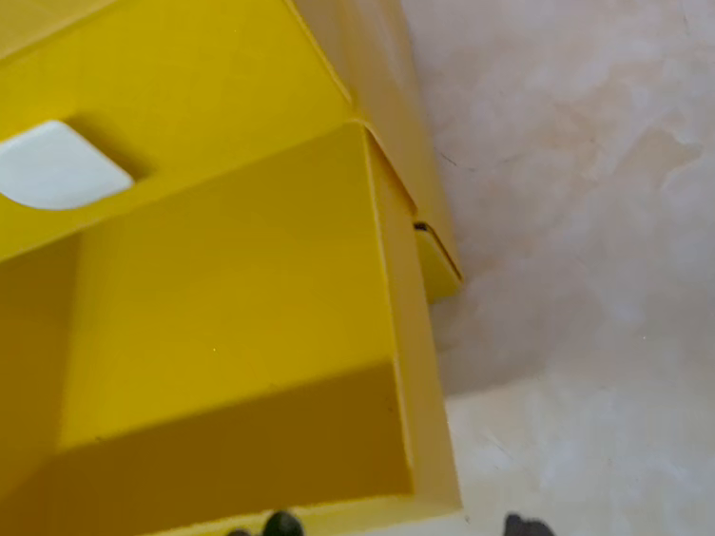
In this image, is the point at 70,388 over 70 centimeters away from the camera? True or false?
false
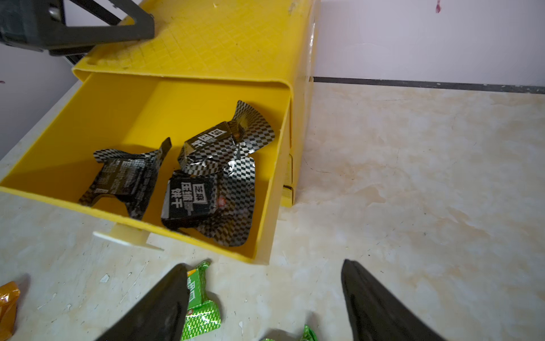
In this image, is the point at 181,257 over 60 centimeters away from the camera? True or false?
false
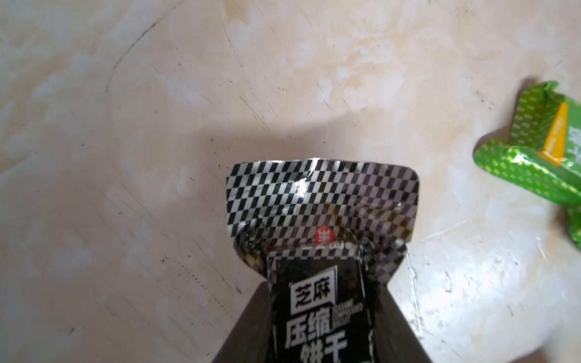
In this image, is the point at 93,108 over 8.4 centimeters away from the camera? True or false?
true
